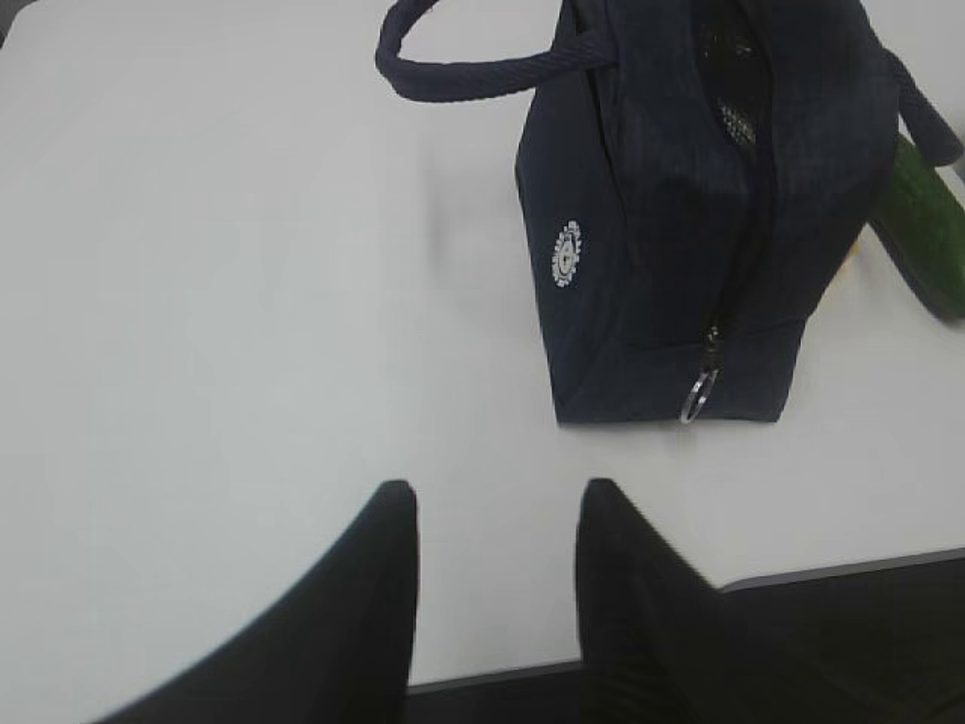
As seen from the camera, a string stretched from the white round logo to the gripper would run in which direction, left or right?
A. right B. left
B
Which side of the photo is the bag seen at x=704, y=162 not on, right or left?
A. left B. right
A
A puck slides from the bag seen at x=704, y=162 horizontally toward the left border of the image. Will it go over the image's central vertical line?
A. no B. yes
B
